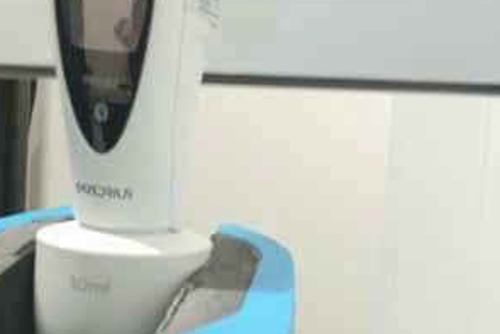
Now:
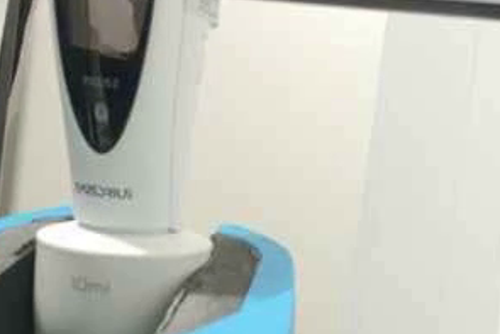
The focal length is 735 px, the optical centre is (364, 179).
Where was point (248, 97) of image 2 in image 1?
[267, 112]
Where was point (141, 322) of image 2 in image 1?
moved
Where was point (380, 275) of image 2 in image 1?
[403, 331]
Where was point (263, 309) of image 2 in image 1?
on the gripper
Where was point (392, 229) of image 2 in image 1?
[412, 283]
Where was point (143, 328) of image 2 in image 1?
moved
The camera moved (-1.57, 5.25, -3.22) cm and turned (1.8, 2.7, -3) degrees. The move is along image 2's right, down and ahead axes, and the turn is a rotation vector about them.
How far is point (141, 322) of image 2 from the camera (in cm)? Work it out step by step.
Match in image 1: it moved, so can't triangulate
Estimated depth ≈ 11.3 cm
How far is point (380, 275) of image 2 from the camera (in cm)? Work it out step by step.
Match in image 1: (403, 331)
Lens distortion: small
Without the rotation = (403, 331) rotated by (-1.8, -2.7, 3) degrees = (360, 356)
Shift in y = 356 - 275 = 81 px
Pixels from centre = 356 - 179 = 177 px
Depth = (focal length × move down - pixels from centre × move ahead) / shift = (735 × 5.25 - 177 × (-3.22)) / 81 = (3858.75 - (-569.94)) / 81 = 4428.69 / 81 = 54.7 cm
